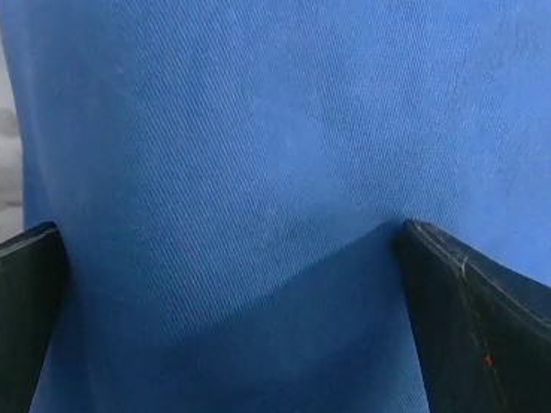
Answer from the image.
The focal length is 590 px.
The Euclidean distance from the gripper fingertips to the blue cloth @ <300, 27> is 2.2 inches.
